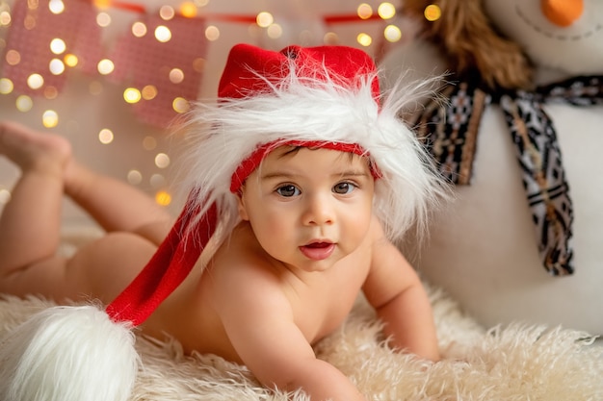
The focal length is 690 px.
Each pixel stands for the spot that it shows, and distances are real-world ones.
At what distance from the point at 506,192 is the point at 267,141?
43cm

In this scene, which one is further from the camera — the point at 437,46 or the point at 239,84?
the point at 437,46

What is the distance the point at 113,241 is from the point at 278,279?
0.34 m

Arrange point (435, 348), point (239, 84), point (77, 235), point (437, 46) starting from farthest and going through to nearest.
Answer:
point (77, 235), point (437, 46), point (435, 348), point (239, 84)

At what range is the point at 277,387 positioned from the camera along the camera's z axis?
0.77m

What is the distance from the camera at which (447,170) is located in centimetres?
103

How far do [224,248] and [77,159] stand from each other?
0.79 metres

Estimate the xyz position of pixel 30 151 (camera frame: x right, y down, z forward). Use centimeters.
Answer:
(-46, -8, 118)

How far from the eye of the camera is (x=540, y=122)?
3.33 feet

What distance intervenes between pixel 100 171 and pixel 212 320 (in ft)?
2.60

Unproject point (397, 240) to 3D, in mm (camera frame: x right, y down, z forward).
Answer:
(147, 62, 1062)

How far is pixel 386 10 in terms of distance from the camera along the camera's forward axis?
144 cm

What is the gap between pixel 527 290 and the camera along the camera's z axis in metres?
1.01

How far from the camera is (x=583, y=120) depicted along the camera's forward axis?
40.1 inches

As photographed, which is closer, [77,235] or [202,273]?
[202,273]

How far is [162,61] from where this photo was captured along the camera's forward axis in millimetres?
1472

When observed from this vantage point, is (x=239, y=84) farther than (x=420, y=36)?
No

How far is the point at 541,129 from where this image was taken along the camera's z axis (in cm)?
101

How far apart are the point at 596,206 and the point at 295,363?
50cm

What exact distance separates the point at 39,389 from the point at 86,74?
0.94 m

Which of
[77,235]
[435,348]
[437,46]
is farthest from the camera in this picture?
[77,235]

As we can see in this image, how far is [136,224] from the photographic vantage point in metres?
1.21

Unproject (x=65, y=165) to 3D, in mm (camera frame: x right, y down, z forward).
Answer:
(-408, -60, 1202)
